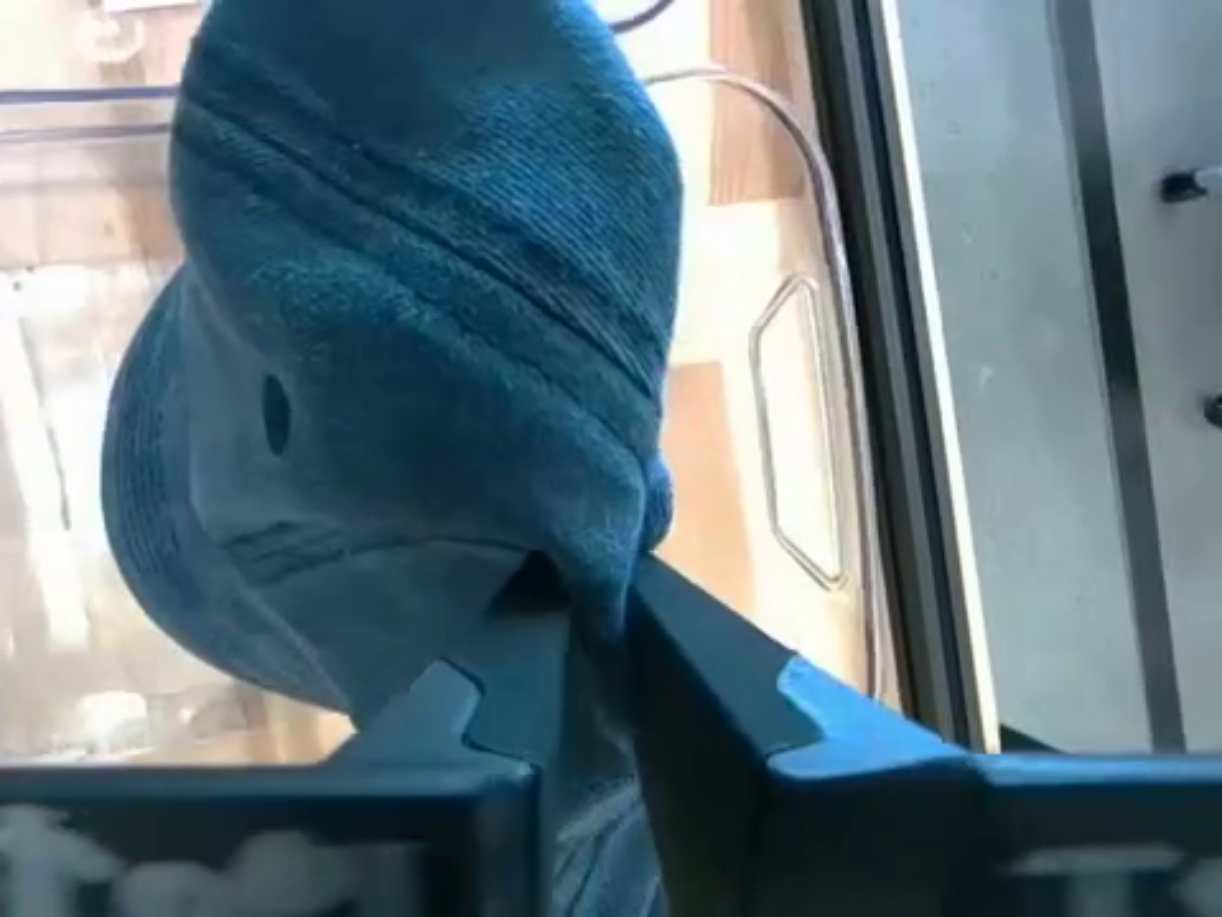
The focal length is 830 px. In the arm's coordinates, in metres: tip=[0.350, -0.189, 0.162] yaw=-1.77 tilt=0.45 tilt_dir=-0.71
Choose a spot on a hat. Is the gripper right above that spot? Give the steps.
Hat: pixel (408, 334)
Spot straight below the gripper: (448, 528)
Error right in the image ≈ -0.028 m
Error up in the image ≈ 0.032 m
Image right, in the arm's axes = (cos(yaw), sin(yaw)) = (cos(-1.77), sin(-1.77)) = (-0.198, -0.980)
Image up, in the arm's axes = (-sin(yaw), cos(yaw)) = (0.980, -0.198)
Move = error right × image right + error up × image up = -0.028 × (-0.198, -0.980) + 0.032 × (0.980, -0.198) = (0.037, 0.021) m
Target = tip + move = (0.350, -0.189) + (0.037, 0.021) = (0.387, -0.168) m
Length of the move = √(0.037² + 0.021²) = 0.043 m
Lined up (within 0.02 m)? 0.043 ≥ 0.02, so no
